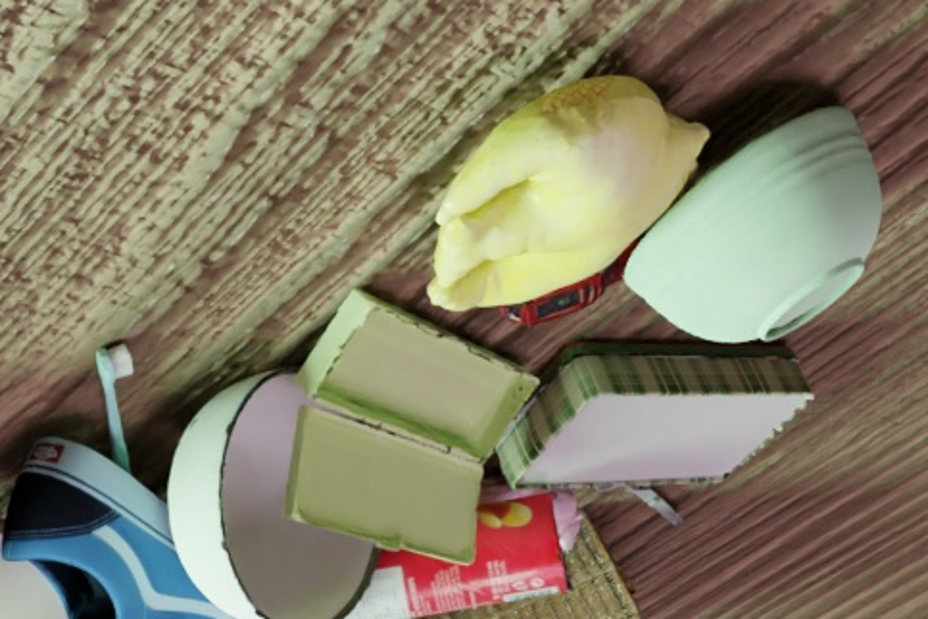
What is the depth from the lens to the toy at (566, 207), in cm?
89.3
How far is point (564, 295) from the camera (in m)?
0.978
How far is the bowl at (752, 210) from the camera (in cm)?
96.7
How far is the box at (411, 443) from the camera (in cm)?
104.2
